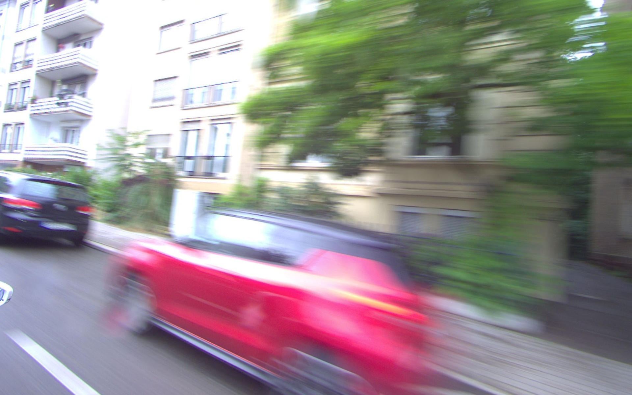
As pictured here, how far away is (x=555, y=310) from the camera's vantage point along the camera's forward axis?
23.3 feet

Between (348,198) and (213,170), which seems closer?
(348,198)

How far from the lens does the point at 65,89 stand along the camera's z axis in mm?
19454

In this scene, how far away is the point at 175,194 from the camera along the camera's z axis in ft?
36.0

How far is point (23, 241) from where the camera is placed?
7.17 metres

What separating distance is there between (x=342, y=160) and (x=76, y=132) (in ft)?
66.5

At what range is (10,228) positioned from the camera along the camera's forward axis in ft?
20.5

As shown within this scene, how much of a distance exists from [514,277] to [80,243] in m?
9.25

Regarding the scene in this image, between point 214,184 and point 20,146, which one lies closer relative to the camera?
point 214,184

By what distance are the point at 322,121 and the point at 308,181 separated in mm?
5278

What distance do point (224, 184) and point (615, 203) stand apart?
1844cm

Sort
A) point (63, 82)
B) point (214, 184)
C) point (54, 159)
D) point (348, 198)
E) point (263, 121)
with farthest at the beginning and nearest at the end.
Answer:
point (63, 82) → point (54, 159) → point (214, 184) → point (348, 198) → point (263, 121)

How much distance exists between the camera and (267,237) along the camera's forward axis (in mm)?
2890

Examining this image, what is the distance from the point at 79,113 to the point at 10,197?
1568cm

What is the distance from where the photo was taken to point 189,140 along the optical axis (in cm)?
1425

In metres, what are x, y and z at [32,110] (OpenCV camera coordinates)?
(-18.43, -5.97, 20.96)

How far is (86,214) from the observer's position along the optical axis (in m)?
7.38

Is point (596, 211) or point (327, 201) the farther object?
point (596, 211)

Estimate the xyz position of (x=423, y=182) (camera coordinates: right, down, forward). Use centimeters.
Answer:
(287, -63, 878)

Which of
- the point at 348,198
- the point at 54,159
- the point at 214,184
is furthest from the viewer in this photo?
the point at 54,159

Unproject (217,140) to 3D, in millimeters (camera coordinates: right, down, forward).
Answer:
(-4113, -2591, 13324)

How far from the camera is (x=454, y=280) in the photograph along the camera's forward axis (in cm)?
603

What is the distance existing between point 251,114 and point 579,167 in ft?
19.5
